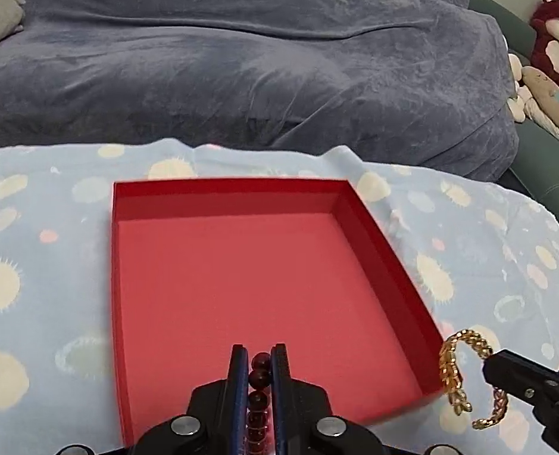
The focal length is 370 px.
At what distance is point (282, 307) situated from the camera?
0.311 meters

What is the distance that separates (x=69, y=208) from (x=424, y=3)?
1.499 meters

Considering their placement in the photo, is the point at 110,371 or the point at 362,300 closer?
the point at 110,371

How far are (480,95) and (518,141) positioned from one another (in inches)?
8.89

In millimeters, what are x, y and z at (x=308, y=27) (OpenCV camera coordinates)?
(107, -688, 1124)

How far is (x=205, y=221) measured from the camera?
361 mm

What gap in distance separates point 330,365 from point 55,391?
21.4cm

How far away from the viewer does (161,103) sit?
78.9 centimetres

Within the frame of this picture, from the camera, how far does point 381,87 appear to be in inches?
38.76

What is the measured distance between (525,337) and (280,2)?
118.0 cm

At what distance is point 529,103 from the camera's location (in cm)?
146.9

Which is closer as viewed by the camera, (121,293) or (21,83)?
(121,293)

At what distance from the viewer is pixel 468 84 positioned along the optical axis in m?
1.135

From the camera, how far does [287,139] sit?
0.926 m

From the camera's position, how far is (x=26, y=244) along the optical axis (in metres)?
0.285

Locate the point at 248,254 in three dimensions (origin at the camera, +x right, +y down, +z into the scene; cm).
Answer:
(-2.9, 2.5, 34.5)

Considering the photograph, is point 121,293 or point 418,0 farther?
point 418,0

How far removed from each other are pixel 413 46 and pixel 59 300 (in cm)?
133.3

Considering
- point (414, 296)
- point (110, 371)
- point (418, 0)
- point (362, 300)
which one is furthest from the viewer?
point (418, 0)

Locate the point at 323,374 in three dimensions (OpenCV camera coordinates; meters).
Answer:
(0.036, 0.115, 0.272)

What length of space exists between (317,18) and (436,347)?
3.890 feet

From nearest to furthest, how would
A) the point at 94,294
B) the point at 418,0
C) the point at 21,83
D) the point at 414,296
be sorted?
the point at 94,294, the point at 414,296, the point at 21,83, the point at 418,0

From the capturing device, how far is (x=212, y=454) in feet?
0.222
